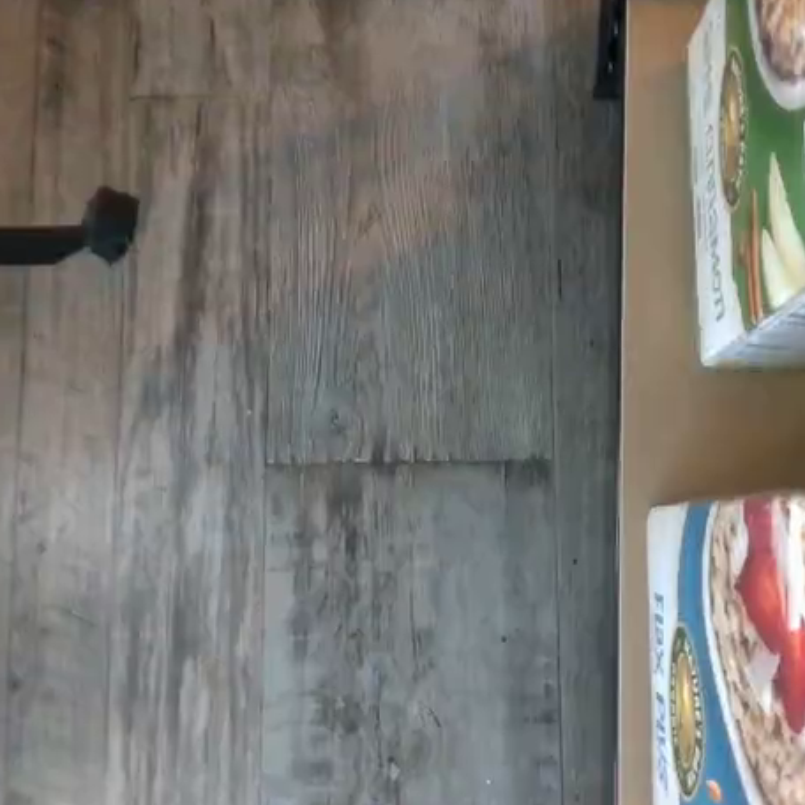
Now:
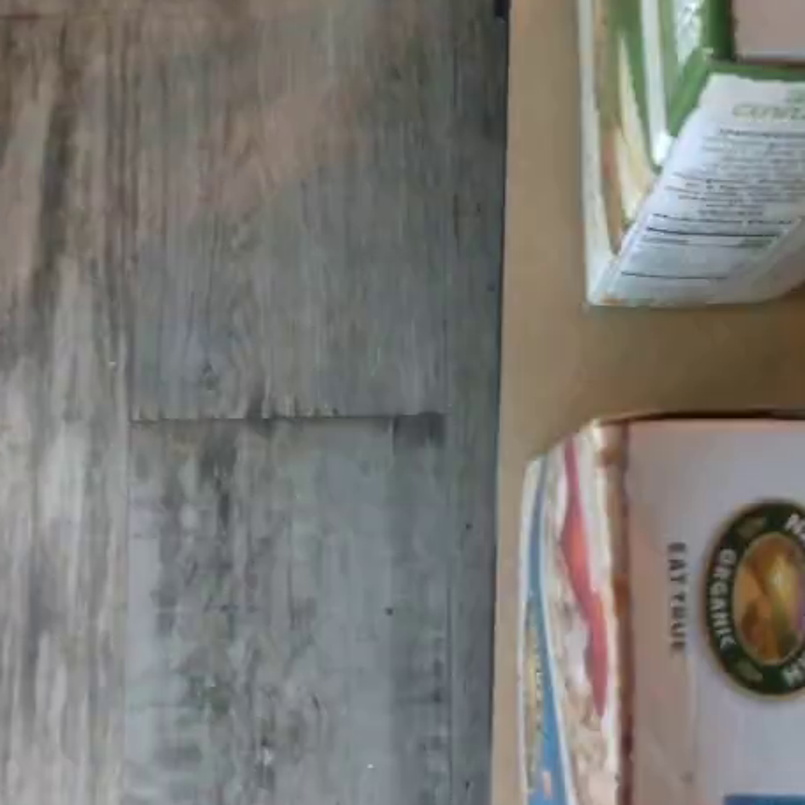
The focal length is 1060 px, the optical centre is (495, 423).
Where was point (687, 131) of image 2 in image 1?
out of view
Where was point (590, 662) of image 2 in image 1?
[781, 688]
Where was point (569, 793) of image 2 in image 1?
[750, 797]
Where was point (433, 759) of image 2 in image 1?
[545, 775]
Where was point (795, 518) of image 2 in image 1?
out of view
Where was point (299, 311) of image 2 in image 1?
[417, 365]
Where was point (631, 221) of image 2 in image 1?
[776, 309]
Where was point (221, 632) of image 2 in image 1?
[350, 658]
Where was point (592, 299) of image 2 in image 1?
[706, 361]
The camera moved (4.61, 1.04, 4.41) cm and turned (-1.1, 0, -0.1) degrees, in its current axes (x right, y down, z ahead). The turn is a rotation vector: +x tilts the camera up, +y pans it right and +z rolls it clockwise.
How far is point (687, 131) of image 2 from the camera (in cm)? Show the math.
Same point in image 1: out of view, so can't triangulate
Estimated depth ≈ 18.8 cm
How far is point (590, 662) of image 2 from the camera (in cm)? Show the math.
Same point in image 1: (781, 688)
Lens distortion: small
Corrected for the turn = (781, 688) rotated by (1.1, 0, 0.1) degrees = (779, 667)
Parallax in x = 779 - 590 = 189 px
Pixels from centre = 779 - 495 = 284 px
Depth = (focal length × move right - pixels from centre × move ahead) / parallax = (1060 × 4.61 - 284 × 4.41) / 189 = (4886.6 - 1252.44) / 189 = 3634.16 / 189 = 19.2 cm
